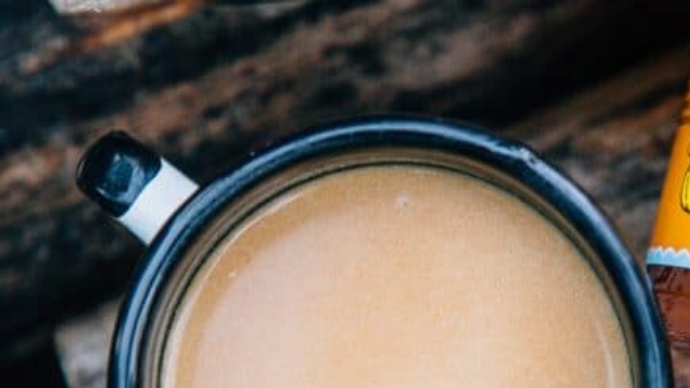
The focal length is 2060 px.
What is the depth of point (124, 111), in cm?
39.0
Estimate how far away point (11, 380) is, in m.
0.46
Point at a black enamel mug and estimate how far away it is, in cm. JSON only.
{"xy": [259, 184], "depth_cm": 33.0}
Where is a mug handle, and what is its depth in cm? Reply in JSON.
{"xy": [134, 184], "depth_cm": 33.2}
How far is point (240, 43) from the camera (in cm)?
38.7
